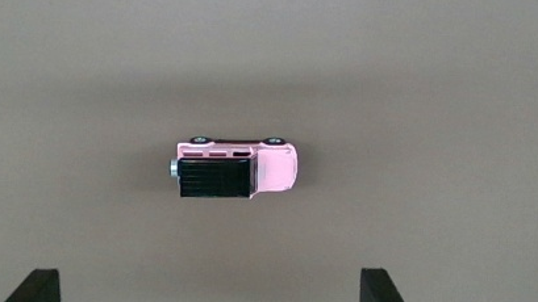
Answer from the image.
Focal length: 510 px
| the pink jeep toy near (x=208, y=167) offset left or right | Left by 0.025 m |
| depth at the pink jeep toy near (x=208, y=167) | 0.501 m |
